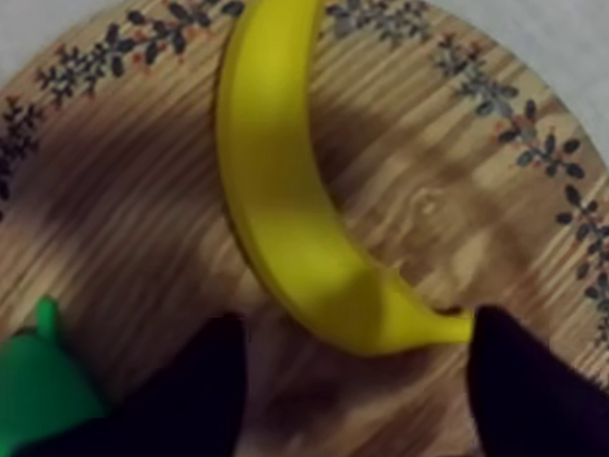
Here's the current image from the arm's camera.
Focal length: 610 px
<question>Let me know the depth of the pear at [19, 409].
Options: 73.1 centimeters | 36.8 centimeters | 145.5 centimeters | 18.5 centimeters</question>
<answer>18.5 centimeters</answer>
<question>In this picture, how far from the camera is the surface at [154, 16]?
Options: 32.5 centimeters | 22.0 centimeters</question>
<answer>22.0 centimeters</answer>
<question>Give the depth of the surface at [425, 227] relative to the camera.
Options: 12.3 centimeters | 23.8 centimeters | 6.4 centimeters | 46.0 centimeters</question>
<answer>23.8 centimeters</answer>
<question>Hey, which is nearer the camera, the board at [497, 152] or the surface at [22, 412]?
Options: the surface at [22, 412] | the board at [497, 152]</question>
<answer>the surface at [22, 412]</answer>
